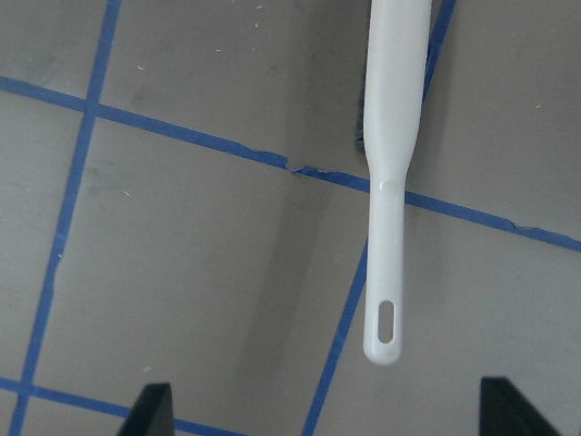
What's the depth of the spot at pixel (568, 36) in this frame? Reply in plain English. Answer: Depth: 38.0 cm.
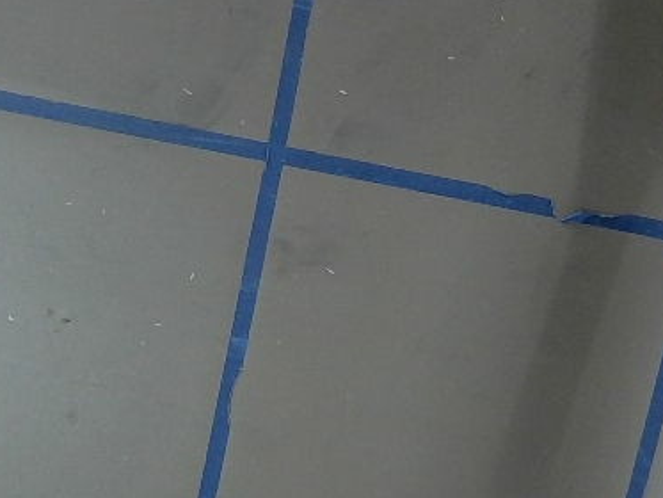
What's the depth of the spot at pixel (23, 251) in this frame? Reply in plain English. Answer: Depth: 43.0 cm.
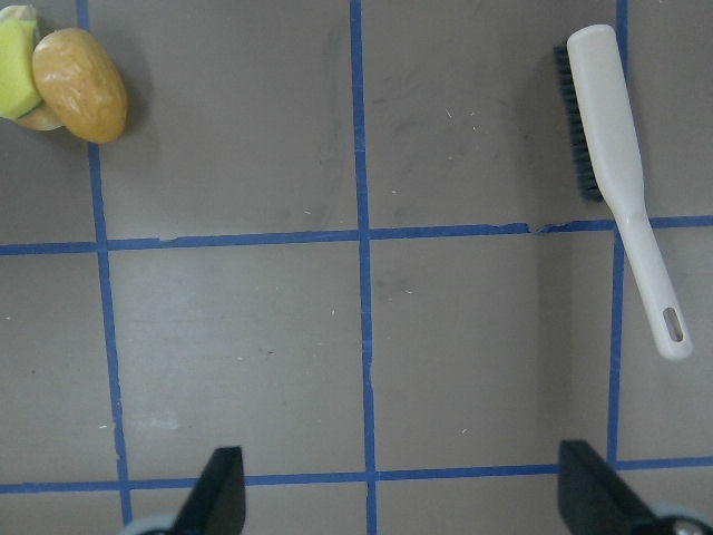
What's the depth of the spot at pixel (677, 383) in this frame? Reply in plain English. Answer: Depth: 49.8 cm.
